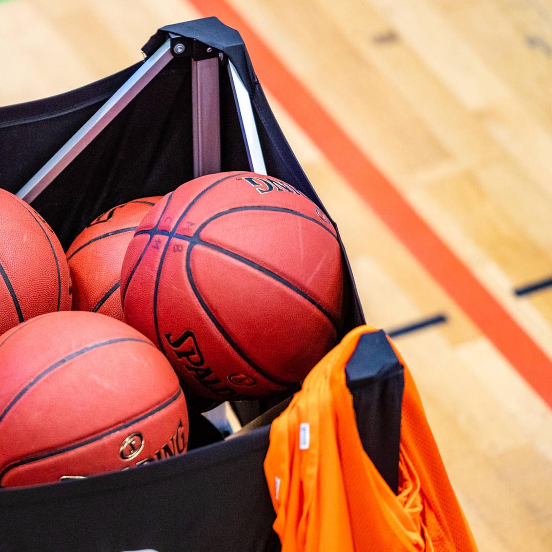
In camera coordinates, the orange jersey has a depth of 147 centimeters.
